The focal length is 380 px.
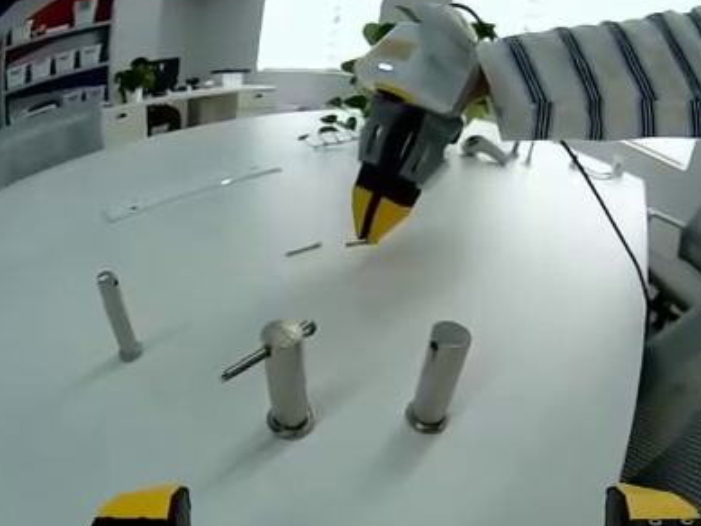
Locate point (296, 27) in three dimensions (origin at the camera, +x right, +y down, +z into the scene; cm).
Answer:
(-60.4, -243.3, 336.2)

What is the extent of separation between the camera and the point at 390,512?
15.2cm

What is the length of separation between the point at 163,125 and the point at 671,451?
13.809 feet

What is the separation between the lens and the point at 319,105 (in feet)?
11.379

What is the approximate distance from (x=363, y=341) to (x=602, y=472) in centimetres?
18.4

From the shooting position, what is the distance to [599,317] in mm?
314

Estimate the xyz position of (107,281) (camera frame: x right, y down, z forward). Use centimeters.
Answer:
(-14.9, 0.5, 20.0)

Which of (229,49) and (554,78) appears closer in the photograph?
(554,78)

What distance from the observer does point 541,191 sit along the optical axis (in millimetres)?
705

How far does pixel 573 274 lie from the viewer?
1.275ft

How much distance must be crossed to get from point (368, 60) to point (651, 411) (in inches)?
14.58

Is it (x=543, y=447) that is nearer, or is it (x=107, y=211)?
(x=543, y=447)

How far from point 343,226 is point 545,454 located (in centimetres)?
31.8

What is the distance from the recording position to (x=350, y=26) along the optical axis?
2995mm

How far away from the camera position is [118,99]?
269.9 centimetres

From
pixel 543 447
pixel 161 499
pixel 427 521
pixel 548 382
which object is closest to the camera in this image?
pixel 161 499

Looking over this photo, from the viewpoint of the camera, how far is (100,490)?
141 mm

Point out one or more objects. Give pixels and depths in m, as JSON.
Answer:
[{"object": "pins", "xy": [282, 379], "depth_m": 0.170}]
